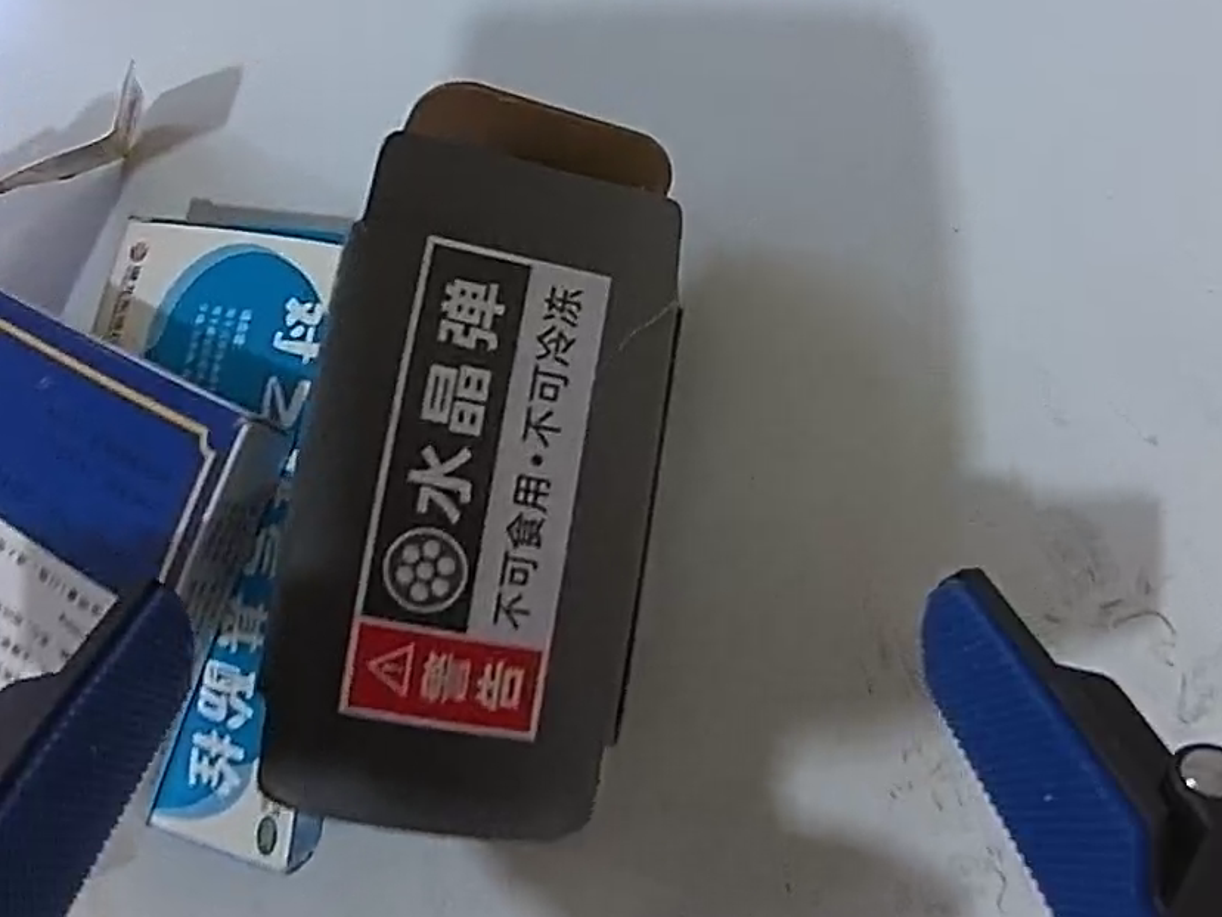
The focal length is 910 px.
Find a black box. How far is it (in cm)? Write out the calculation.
Position in the image: (467, 533)
Edge pixels: (302, 436), (652, 488)
Size in the image = sqrt((652 - 302)^2 + (488 - 436)^2) = 354 px
True size ≈ 5.0 cm
Depth = focal length * true size / size in the image = 910 * 5.0 / 354 = 12.9 cm
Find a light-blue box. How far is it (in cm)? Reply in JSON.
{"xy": [220, 307], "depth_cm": 15.1}
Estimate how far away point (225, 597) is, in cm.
13.4
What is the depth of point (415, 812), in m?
0.11
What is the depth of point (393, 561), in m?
0.12
